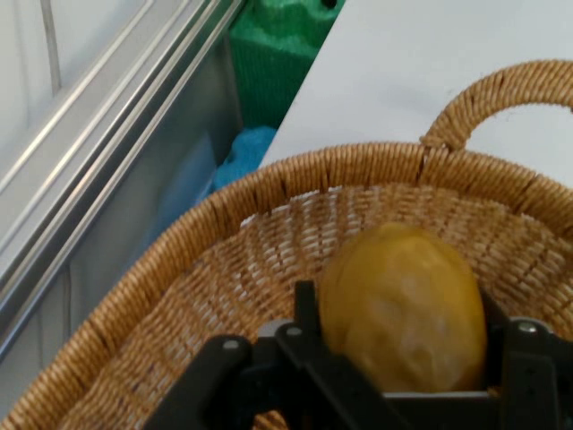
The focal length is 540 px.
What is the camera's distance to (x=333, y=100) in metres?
0.403

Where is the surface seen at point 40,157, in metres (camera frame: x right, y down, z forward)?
(-0.205, -0.048, 0.456)

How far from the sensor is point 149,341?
251 mm

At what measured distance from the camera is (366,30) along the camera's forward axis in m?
0.445

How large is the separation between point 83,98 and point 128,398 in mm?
332

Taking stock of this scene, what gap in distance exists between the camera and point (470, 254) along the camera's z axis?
0.287 metres

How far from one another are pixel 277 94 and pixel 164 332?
0.526 metres

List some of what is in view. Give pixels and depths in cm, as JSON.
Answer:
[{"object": "yellow potato", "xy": [403, 307], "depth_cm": 13.9}]

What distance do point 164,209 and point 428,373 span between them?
0.614 m

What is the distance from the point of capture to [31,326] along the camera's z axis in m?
0.525

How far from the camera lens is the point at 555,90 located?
226mm

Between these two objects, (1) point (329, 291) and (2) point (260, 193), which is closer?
(1) point (329, 291)

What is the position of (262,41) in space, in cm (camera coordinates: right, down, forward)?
(-3.0, -21.2, 66.6)

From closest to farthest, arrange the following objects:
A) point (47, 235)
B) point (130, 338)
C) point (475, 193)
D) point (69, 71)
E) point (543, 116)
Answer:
point (130, 338) → point (475, 193) → point (543, 116) → point (47, 235) → point (69, 71)

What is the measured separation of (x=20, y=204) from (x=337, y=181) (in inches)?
11.02

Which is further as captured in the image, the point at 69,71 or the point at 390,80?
the point at 69,71

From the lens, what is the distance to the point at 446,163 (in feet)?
0.867

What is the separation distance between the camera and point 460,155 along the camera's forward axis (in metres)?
0.261
